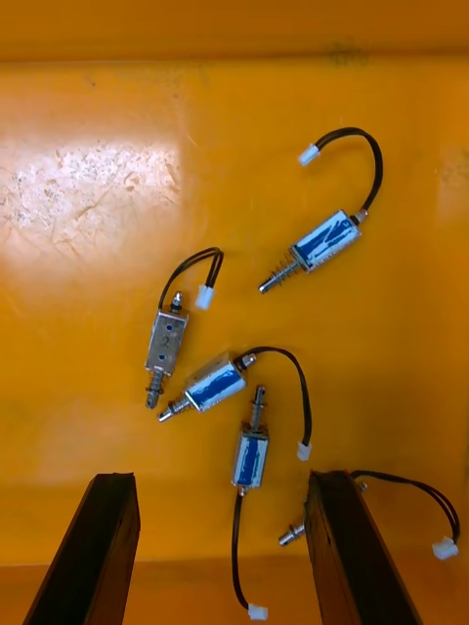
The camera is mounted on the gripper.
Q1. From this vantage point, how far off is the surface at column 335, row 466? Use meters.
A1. Approximately 0.21 m.

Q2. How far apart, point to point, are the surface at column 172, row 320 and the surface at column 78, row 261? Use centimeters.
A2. About 6 cm.

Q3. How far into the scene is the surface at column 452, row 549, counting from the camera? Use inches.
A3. Its depth is about 6 in.

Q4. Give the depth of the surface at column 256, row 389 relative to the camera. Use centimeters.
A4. Estimated at 20 cm.

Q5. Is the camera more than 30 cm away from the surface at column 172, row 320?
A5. nope

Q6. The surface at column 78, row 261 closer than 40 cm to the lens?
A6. yep

